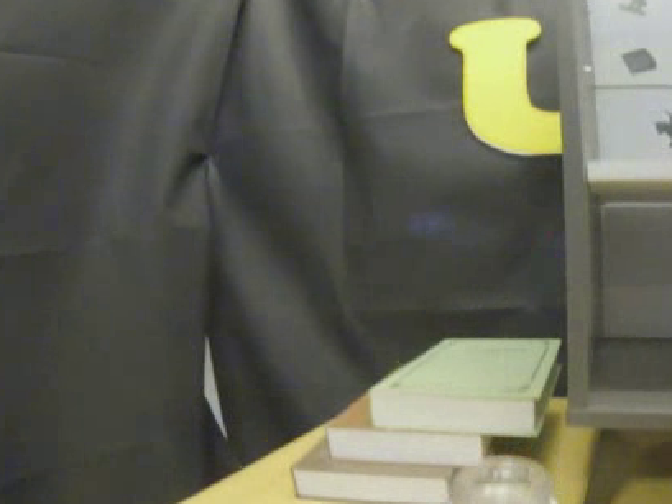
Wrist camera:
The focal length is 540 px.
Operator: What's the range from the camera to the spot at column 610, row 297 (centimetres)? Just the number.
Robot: 62
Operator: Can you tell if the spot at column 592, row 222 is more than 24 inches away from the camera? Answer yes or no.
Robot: No.
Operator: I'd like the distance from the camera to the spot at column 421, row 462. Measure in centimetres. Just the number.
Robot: 53
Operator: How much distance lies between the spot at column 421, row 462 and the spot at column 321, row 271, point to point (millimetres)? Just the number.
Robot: 565
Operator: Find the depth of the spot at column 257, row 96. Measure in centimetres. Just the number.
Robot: 108
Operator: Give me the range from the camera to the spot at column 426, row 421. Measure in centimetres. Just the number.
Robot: 53
